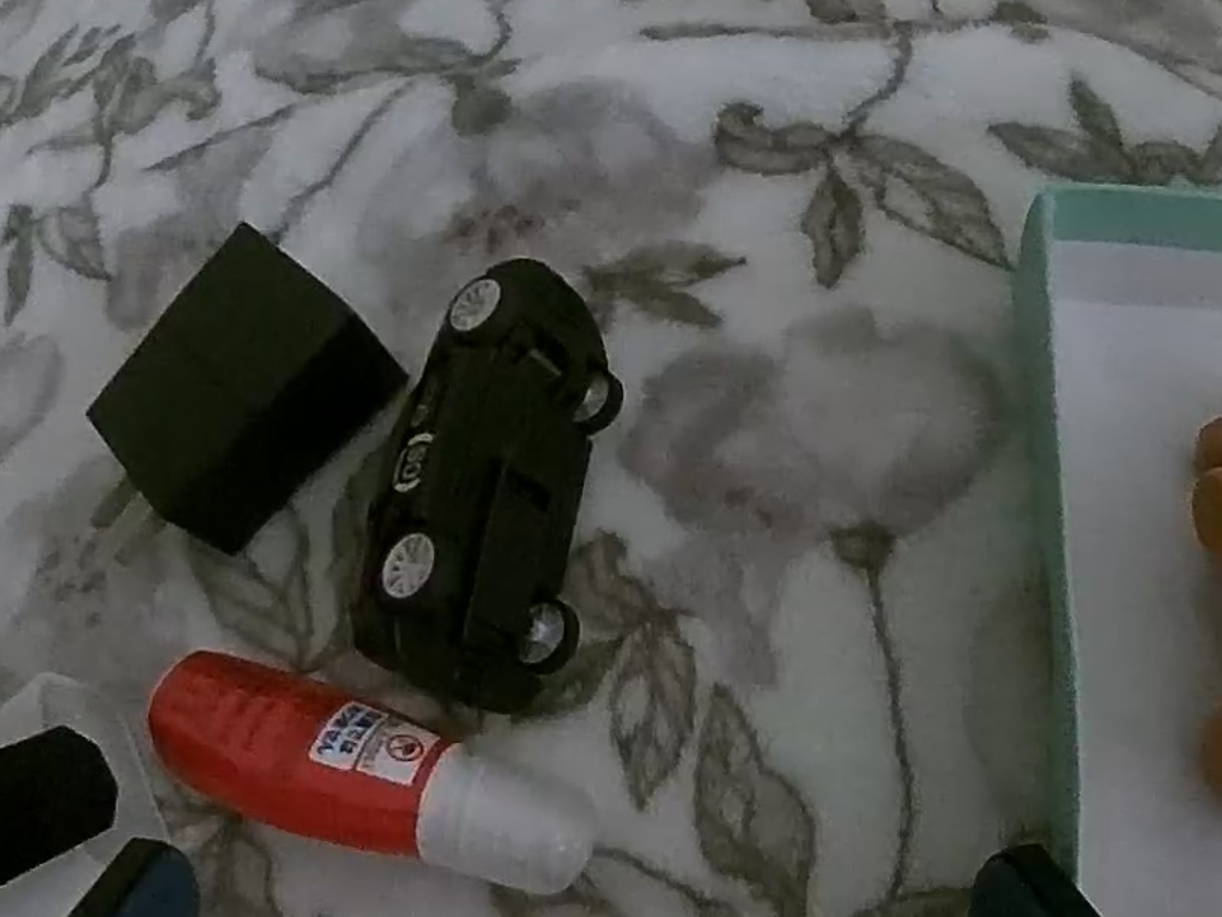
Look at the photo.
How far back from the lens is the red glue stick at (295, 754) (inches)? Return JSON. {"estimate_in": 5.5}
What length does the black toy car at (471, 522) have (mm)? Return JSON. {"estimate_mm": 74}
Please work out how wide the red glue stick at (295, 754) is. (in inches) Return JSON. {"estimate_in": 0.9}
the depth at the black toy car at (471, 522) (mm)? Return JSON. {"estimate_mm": 140}
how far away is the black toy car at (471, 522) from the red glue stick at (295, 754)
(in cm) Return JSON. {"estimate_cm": 4.5}
